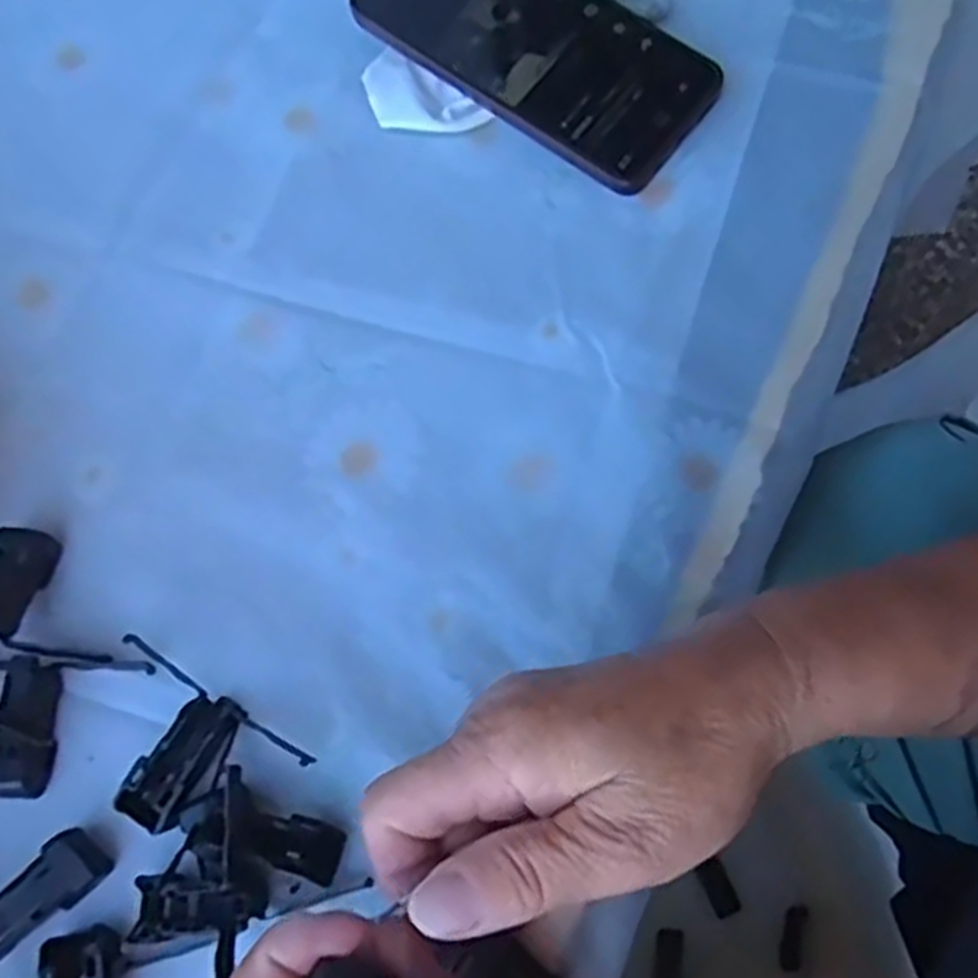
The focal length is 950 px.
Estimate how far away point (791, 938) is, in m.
0.739
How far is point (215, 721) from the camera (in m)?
0.327
